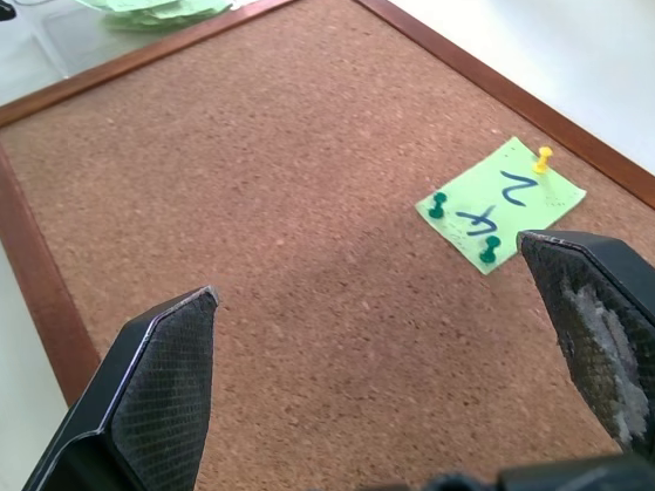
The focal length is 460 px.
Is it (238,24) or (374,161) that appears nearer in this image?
(374,161)

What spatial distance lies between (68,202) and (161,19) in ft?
0.514

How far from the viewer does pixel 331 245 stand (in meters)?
0.227

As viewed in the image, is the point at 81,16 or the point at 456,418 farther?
the point at 81,16

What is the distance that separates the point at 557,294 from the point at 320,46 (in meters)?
0.275

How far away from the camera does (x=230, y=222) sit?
0.767 feet

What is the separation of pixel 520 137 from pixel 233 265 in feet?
0.599

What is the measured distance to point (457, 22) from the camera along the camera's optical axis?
366mm

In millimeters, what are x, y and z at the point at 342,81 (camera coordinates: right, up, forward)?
(10, 104, 296)

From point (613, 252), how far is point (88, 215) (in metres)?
0.240

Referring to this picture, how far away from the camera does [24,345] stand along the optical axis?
213mm

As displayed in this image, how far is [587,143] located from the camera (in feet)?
0.890

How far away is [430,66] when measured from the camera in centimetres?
30.7

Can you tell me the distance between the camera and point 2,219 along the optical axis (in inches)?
9.73

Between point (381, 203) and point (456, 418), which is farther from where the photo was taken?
point (381, 203)

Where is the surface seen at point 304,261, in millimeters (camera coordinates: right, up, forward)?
(-11, -8, 221)

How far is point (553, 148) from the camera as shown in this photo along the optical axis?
27.0 cm
